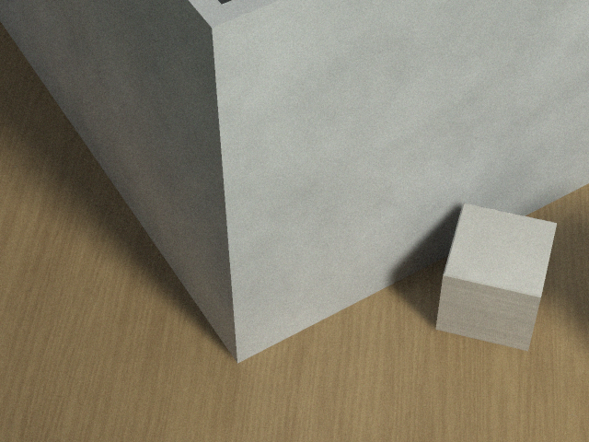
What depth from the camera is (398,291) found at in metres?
0.660

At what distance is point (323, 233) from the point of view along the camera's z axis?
595 mm

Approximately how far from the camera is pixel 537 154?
65.3 centimetres

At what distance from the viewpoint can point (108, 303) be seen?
657 mm

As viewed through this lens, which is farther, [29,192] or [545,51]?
[29,192]

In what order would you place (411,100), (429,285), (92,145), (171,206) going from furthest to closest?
1. (92,145)
2. (429,285)
3. (171,206)
4. (411,100)

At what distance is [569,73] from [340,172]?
5.12 inches

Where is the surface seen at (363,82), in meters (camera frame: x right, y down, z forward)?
(0.029, -0.057, 0.534)

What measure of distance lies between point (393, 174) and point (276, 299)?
8.2 centimetres

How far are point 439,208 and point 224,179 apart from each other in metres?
0.149

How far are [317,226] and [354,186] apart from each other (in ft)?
0.084

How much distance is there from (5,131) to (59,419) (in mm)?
196

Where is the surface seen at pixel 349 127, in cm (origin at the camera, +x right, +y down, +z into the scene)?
(2.3, -4.0, 55.0)

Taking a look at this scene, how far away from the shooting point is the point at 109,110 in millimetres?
645

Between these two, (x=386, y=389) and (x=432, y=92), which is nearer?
(x=432, y=92)

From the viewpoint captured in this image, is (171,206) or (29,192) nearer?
(171,206)

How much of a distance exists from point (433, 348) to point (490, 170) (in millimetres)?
92

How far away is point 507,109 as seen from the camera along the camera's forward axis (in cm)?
60.8

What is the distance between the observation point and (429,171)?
60.9 centimetres

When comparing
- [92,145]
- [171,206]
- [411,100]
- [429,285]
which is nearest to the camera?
[411,100]

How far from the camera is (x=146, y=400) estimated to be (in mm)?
621

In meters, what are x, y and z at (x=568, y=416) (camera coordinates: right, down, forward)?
(0.130, 0.093, 0.613)

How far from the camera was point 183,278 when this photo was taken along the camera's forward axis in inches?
25.89
